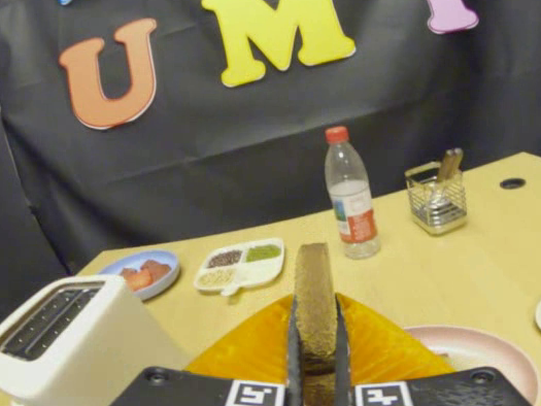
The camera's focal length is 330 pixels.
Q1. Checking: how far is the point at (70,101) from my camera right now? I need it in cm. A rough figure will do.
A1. Somewhere near 80 cm.

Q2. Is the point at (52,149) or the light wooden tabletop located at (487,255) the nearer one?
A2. The light wooden tabletop located at (487,255) is closer.

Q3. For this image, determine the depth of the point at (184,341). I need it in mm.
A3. About 403 mm.

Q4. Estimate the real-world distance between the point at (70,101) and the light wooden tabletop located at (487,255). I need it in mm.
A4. My estimate is 1068 mm.

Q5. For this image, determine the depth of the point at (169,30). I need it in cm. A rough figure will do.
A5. Looks like 77 cm.

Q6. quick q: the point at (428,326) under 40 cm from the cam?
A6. Yep

